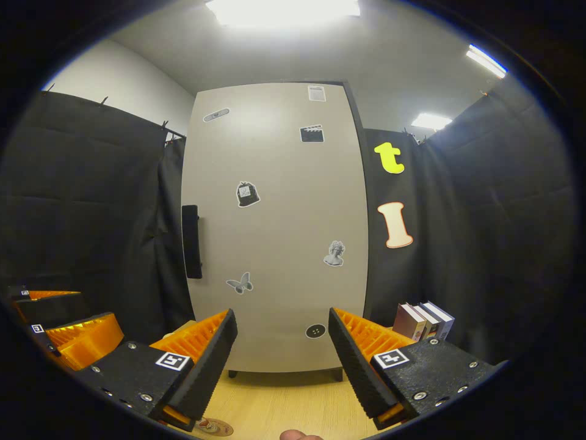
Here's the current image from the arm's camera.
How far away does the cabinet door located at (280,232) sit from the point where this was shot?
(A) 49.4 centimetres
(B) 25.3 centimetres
(B)
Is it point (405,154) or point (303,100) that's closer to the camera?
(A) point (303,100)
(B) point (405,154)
(A)
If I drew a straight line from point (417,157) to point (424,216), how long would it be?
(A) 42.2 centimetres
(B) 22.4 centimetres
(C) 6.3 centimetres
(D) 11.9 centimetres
(A)
